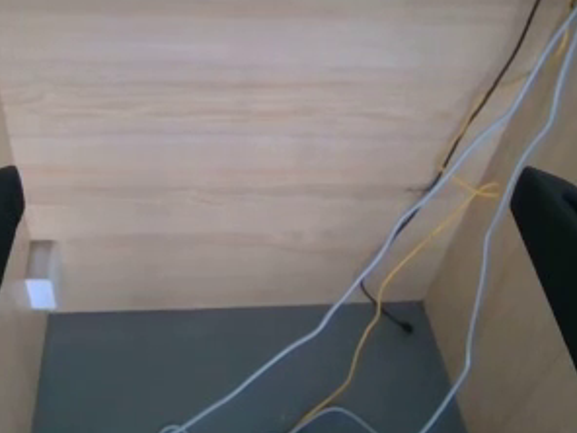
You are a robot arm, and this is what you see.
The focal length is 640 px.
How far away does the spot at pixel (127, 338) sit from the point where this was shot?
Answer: about 45.4 in
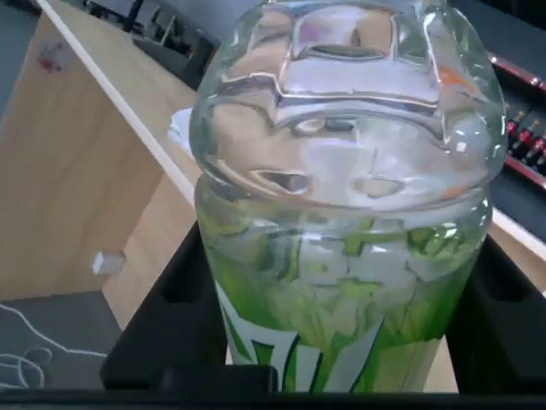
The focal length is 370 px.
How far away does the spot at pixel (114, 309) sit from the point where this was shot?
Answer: about 57.1 in
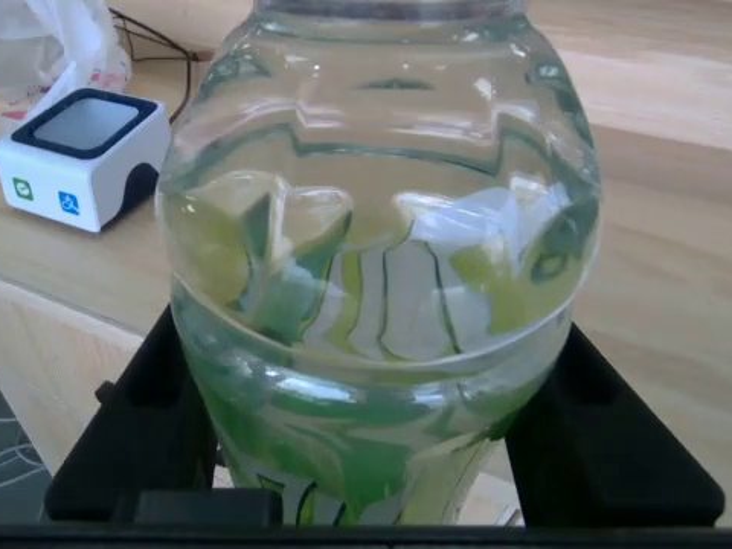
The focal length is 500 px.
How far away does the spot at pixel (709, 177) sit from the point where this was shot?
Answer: about 22.1 in
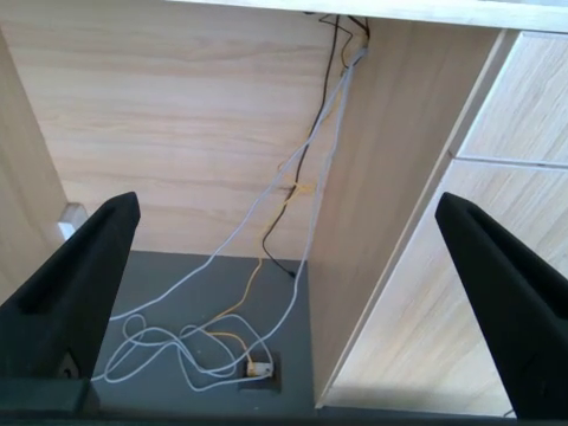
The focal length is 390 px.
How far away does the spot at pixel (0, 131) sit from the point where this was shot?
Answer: about 32.1 in
